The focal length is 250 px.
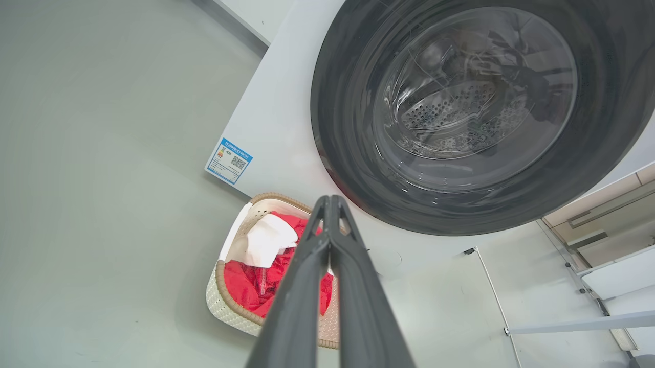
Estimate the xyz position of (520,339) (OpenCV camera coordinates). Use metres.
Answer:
(0.875, 0.652, 1.105)

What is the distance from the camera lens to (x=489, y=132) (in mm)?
444

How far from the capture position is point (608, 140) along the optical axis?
361 millimetres

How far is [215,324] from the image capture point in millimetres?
467

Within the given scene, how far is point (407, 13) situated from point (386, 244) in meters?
0.492

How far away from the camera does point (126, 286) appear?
1.349 ft

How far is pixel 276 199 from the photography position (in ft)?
1.684

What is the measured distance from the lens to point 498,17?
0.308 meters

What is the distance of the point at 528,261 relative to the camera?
5.687 ft

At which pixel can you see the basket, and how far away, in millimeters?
[225,306], 378 millimeters

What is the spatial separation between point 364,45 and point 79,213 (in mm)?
550

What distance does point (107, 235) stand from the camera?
0.433 m

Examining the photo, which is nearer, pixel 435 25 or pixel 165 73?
pixel 435 25

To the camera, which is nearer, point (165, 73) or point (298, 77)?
point (298, 77)

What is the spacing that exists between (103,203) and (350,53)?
51.4 cm

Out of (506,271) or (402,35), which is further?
(506,271)

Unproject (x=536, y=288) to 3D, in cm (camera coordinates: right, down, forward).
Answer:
(131.0, 58.2, 153.7)

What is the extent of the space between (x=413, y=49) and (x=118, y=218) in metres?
0.586
